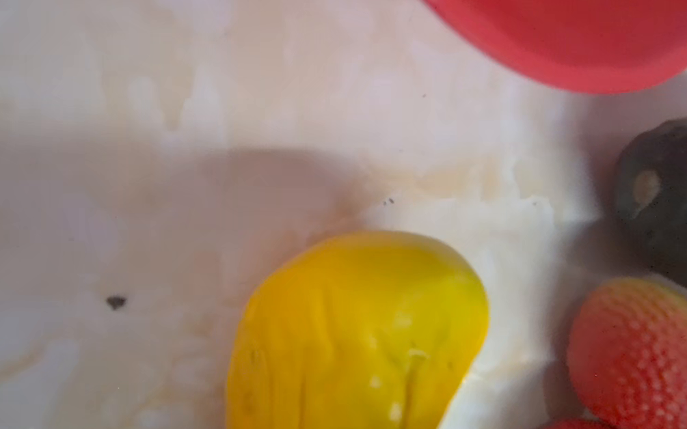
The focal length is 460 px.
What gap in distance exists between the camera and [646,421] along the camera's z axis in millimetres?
116

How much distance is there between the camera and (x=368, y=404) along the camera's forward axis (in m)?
0.07

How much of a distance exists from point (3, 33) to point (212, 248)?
0.182 feet

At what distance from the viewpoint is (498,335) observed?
0.438 ft

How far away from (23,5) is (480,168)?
0.11 meters

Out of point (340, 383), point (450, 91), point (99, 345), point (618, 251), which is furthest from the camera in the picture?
point (618, 251)

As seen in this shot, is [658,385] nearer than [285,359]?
No

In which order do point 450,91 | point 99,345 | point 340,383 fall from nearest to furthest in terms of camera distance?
point 340,383
point 99,345
point 450,91

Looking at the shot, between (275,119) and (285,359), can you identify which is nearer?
(285,359)

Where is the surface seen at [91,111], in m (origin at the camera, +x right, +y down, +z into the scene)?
(-0.051, -0.019, 0.092)

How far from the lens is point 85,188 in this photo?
0.304ft

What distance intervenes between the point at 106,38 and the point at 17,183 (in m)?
0.03

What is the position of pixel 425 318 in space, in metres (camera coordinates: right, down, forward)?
(0.014, 0.017, 0.078)

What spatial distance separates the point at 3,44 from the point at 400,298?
0.09 metres

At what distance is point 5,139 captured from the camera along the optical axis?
0.286 ft

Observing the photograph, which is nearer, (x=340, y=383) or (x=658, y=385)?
(x=340, y=383)

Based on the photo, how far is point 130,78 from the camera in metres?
0.09

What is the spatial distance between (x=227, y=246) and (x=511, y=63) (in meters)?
0.07

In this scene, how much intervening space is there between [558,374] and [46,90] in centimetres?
15.3

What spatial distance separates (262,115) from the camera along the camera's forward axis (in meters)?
0.10

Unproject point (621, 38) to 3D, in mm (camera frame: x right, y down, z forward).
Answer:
(46, -27, 78)

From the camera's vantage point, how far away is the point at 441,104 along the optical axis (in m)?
0.12

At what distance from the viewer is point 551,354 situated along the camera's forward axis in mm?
142
